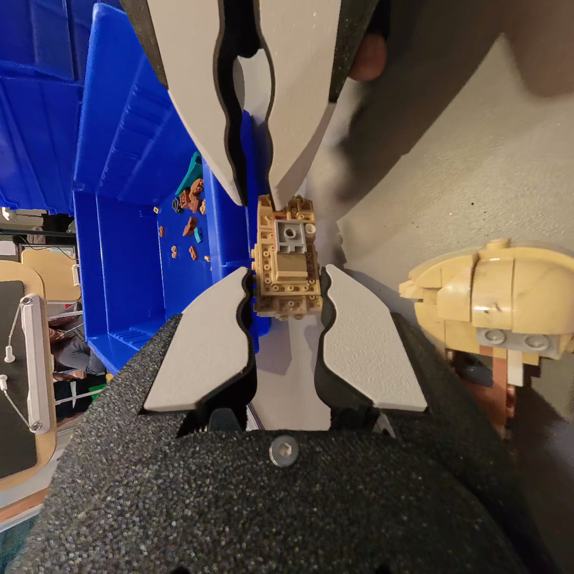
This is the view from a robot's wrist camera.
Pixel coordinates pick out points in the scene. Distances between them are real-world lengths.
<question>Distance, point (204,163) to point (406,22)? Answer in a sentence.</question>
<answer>As the crow flies, point (204,163) to point (406,22) is 129 mm.</answer>
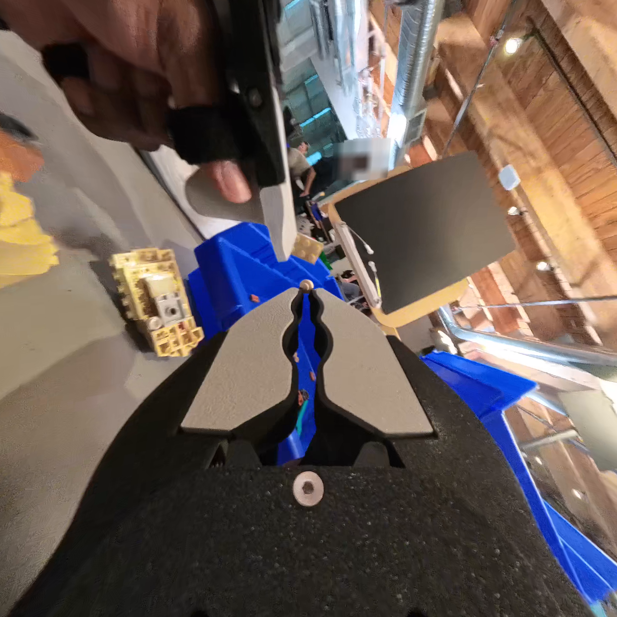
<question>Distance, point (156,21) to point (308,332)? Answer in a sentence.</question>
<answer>As the crow flies, point (156,21) to point (308,332) is 407 mm.</answer>
